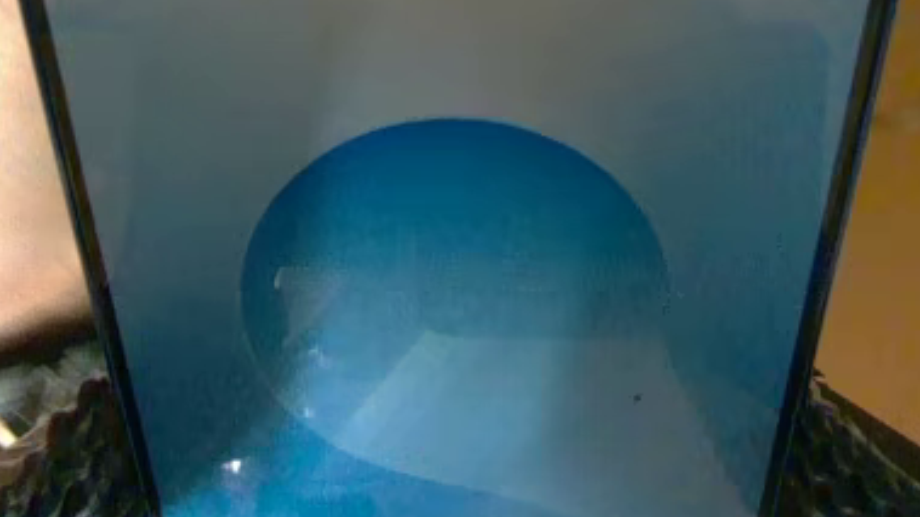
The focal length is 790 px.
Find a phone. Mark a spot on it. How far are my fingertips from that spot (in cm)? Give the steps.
Where the fingertips would meet: pixel (457, 425), depth ≈ 9.5 cm
Phone: pixel (455, 27), depth ≈ 7.0 cm
Ahead = object depth − fingertip depth = 7.0 − 9.5 = -2.5 cm
Right of the fingertips ≈ 0.0 cm
Down from the fingertips ≈ -4.4 cm
Total distance = √(ahead² + right² + down²) = √((-2.5)² + 0.0² + (-4.4)²) = 5.1 cm
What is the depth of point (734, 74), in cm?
7.1
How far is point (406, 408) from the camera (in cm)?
8.6
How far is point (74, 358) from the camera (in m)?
0.50
